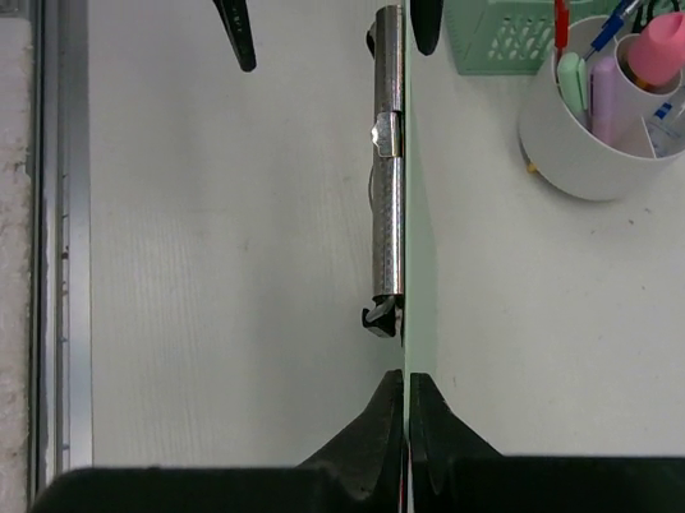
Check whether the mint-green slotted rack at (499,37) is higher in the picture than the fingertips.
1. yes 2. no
1
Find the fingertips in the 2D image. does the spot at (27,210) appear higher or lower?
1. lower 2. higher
2
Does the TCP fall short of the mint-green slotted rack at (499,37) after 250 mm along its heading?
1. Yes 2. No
1
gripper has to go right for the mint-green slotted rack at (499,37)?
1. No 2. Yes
2
